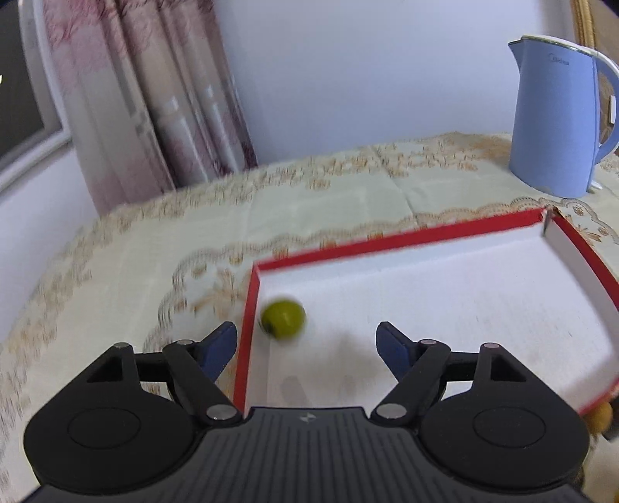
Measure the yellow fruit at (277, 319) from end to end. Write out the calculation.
Physical size ≈ 3.4 cm
Opposite edges: (260, 319), (305, 319)
Size in pixels = 305 - 260 = 45 px
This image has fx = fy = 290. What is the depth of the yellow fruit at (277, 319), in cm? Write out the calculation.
Depth = focal length * physical size / size in pixels = 290 * 3.4 / 45 = 21.9 cm
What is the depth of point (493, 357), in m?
0.079
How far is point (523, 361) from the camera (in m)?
0.162
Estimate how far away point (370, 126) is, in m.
1.039
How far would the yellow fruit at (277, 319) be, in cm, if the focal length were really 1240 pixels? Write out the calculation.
Depth = focal length * physical size / size in pixels = 1240 * 3.4 / 45 = 93.7 cm
